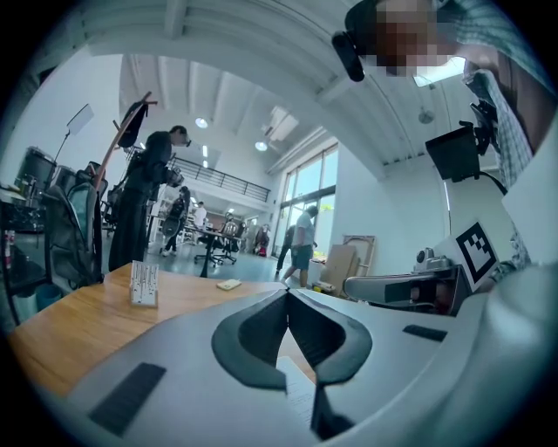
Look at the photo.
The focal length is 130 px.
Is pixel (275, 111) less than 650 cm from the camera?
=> Yes
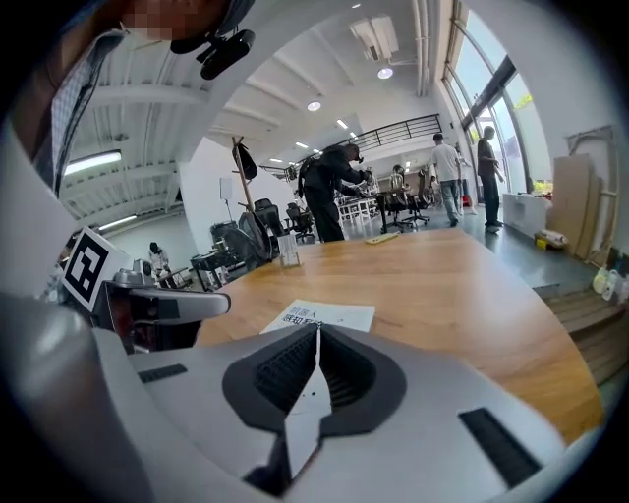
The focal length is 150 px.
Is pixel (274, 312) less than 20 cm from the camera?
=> No
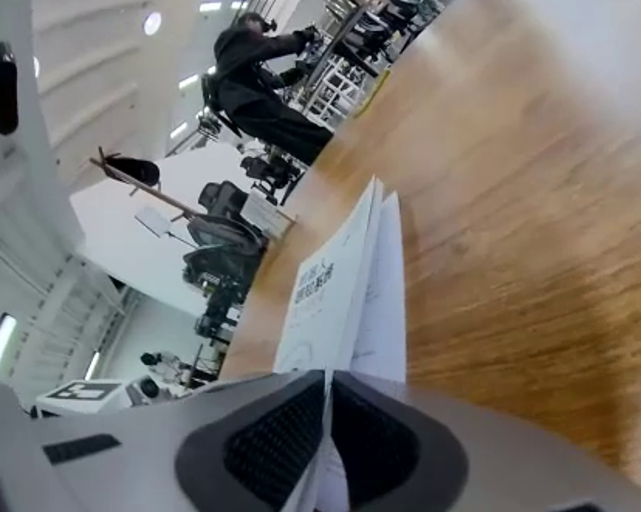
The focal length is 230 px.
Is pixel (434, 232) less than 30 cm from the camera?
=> Yes
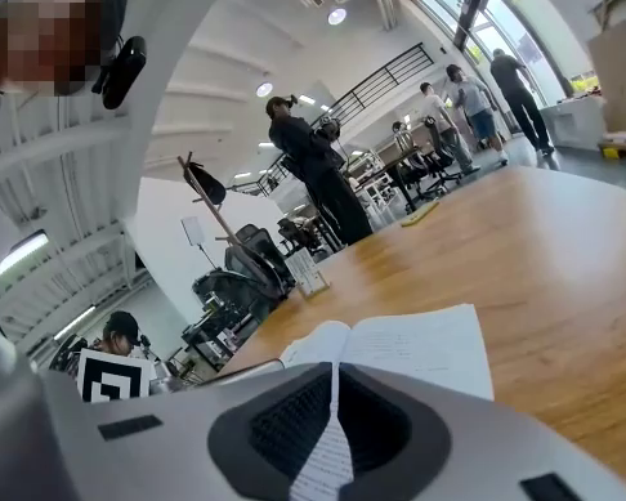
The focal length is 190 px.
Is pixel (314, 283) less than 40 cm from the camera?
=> No
